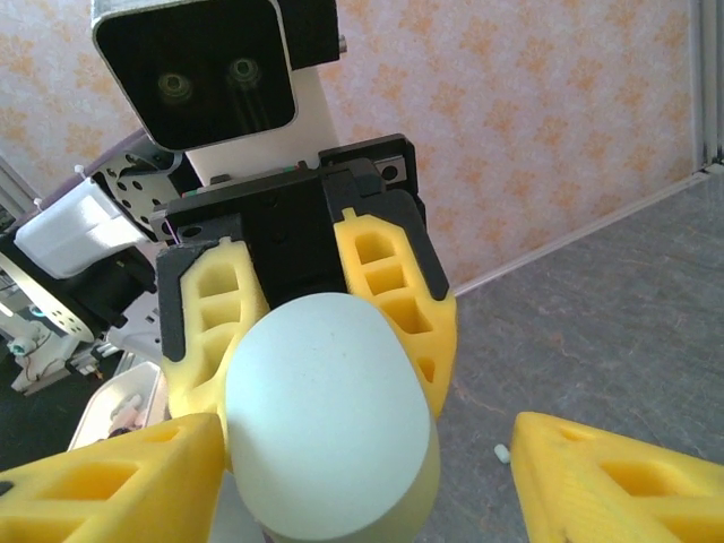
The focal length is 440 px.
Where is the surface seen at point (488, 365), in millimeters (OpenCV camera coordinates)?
(167, 135, 606)

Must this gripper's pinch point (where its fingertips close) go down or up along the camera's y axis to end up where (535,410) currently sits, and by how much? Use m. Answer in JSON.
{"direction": "down", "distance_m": 0.134}

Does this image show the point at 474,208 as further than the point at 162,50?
Yes

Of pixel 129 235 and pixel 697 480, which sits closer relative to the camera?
pixel 697 480

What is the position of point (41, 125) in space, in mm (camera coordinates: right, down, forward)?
(-451, -198, 607)

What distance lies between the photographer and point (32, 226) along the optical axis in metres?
0.359

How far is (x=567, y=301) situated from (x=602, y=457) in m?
0.617

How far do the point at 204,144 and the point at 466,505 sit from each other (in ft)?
1.572

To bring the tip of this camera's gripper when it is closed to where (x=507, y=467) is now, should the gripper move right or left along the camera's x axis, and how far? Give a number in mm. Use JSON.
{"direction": "right", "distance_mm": 155}

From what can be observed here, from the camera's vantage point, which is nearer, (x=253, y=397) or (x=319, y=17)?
(x=253, y=397)

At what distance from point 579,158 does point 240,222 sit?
0.757 meters

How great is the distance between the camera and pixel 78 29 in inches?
22.05

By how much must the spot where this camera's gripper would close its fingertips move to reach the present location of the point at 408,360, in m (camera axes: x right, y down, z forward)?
(0.009, -0.015, 0.002)

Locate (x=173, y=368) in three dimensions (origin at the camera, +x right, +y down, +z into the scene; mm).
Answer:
(-49, 25, 111)

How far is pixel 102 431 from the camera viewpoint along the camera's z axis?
86.2 centimetres

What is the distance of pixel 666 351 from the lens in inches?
20.09

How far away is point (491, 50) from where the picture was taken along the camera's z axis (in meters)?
0.646

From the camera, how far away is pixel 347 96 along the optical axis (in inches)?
25.50

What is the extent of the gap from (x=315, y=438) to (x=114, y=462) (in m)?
0.033

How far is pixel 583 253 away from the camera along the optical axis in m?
0.695

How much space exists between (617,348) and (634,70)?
1.488 ft

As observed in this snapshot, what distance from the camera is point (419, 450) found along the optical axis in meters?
0.080

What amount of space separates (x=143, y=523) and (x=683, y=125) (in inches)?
37.00

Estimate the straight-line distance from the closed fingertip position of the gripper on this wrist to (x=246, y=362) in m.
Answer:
0.032

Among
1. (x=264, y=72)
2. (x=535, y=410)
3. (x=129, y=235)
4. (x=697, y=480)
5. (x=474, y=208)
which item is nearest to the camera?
(x=697, y=480)

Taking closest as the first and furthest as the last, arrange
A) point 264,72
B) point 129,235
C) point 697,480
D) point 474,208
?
point 697,480
point 264,72
point 129,235
point 474,208

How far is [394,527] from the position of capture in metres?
0.079
